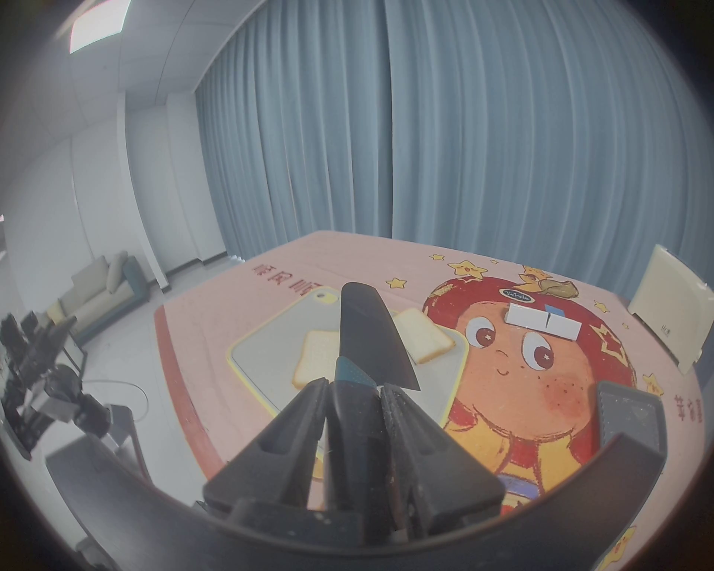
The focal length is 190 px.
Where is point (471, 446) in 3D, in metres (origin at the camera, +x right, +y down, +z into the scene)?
(0.096, 0.135, 0.116)

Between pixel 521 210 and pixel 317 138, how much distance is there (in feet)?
4.07

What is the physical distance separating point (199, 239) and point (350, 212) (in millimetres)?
2770

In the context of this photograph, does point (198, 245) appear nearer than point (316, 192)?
No

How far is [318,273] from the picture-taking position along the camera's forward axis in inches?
15.87

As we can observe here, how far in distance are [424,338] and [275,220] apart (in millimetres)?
1799

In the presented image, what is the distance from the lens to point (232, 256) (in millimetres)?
2711

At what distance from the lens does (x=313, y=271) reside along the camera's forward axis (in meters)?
0.41

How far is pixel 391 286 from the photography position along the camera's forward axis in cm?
34.0

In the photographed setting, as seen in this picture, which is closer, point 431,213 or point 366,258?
point 366,258

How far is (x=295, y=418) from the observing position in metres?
0.06

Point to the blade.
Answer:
(371, 334)

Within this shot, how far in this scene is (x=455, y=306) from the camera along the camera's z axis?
0.28m

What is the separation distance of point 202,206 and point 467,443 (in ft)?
11.58

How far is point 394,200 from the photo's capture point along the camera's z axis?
0.93m

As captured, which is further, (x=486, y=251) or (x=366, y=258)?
(x=486, y=251)

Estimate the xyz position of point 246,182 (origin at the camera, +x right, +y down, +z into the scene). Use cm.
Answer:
(-111.1, -104.6, 166.0)

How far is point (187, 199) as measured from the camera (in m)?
2.13
